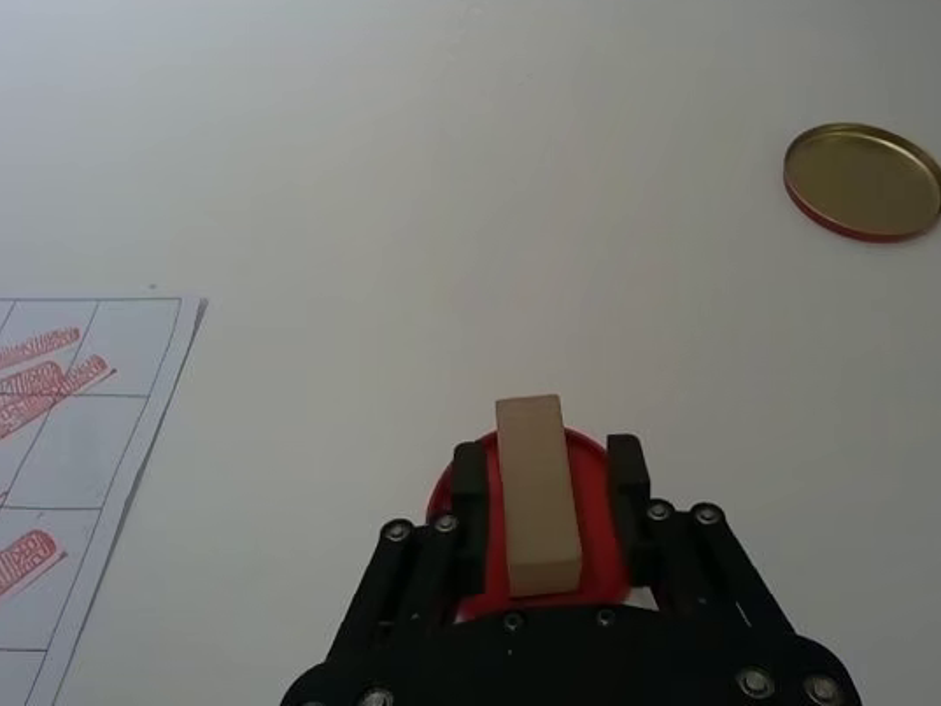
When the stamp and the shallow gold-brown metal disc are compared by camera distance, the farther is the shallow gold-brown metal disc.
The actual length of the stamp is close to 0.05 metres.
